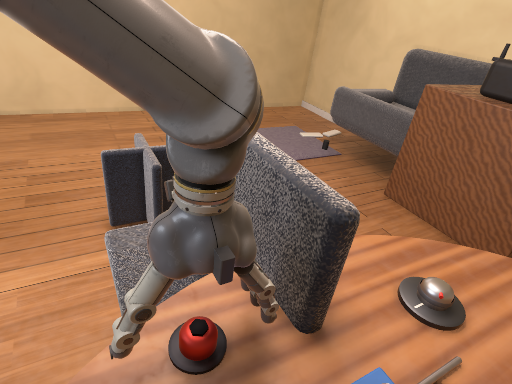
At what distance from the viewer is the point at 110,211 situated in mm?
1726

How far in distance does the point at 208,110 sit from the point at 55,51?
3419mm

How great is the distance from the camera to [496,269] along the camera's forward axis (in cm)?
67.8

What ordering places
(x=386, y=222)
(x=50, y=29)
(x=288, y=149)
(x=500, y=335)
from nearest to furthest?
(x=50, y=29)
(x=500, y=335)
(x=386, y=222)
(x=288, y=149)

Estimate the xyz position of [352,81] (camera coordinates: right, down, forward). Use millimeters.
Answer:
(1124, -1287, 3713)

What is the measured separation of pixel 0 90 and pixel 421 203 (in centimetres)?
363.7

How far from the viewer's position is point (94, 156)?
2.476 meters

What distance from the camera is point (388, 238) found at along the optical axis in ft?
2.377

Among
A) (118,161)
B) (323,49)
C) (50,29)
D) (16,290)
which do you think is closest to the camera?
(50,29)

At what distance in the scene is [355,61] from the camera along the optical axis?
3631mm

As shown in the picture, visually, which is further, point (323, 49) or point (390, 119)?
point (323, 49)

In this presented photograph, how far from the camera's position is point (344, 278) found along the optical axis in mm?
596

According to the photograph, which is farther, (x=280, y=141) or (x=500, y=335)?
(x=280, y=141)

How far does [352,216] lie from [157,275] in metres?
0.231

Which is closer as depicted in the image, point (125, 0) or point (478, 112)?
point (125, 0)

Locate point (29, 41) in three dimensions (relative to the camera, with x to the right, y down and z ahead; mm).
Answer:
(-1966, -1307, 2767)

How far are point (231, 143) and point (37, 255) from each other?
5.505 ft

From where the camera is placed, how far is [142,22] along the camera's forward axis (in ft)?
0.687

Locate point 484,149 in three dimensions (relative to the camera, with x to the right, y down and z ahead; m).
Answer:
(1.338, -0.249, 1.867)

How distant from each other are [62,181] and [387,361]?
224.4 centimetres

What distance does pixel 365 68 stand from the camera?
352.7 centimetres

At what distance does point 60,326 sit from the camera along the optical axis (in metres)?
1.247

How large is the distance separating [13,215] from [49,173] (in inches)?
19.45
